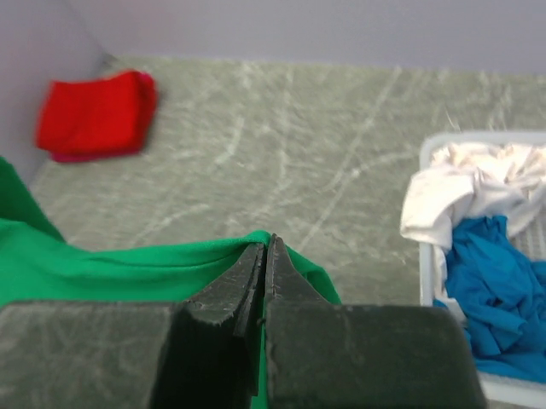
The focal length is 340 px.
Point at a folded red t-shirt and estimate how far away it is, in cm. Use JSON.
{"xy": [98, 115], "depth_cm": 76.5}
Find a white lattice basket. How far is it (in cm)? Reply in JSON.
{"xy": [426, 256], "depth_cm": 43.7}
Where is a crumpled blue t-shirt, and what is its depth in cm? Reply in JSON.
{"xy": [490, 290], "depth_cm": 42.1}
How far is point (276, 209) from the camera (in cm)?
63.1
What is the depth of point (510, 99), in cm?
62.5
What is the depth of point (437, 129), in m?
0.63
